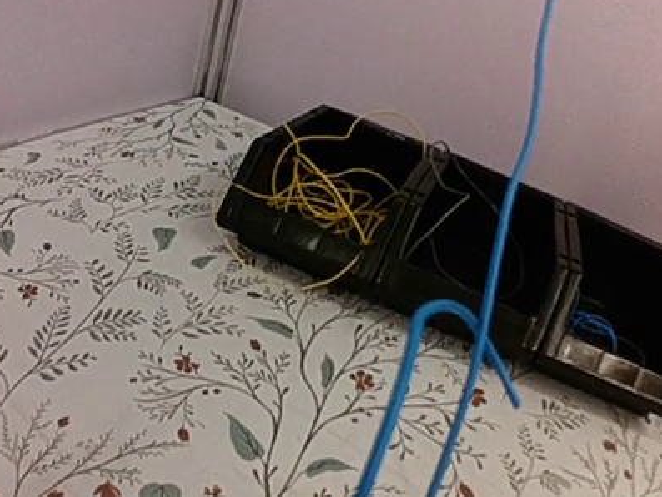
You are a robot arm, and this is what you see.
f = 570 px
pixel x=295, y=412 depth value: 30.4 cm
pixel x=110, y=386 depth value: 28.2 cm
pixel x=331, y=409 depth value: 31.4 cm
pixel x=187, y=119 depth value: 61.9 cm
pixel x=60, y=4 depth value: 47.6 cm
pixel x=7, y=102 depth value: 47.6 cm
